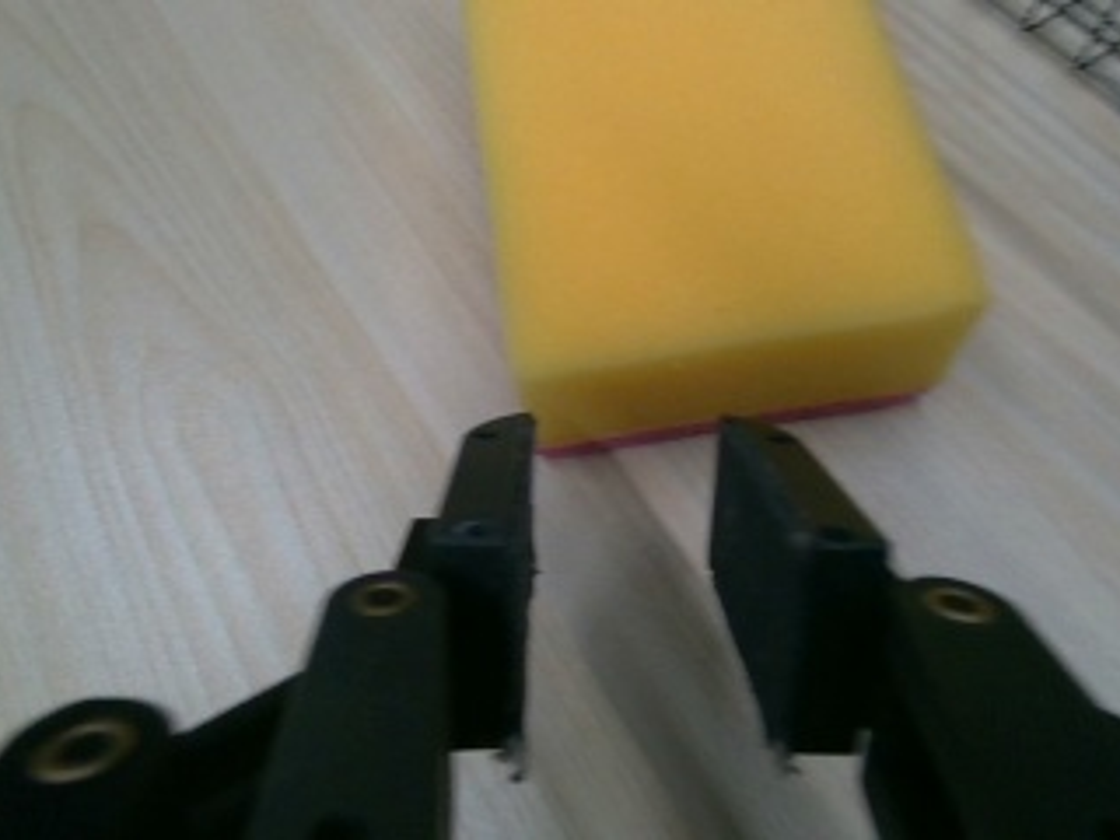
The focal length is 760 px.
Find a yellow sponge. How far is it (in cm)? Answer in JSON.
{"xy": [736, 271], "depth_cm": 11.1}
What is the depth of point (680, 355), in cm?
10.9
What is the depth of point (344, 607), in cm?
6.8
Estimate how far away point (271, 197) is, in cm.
16.1
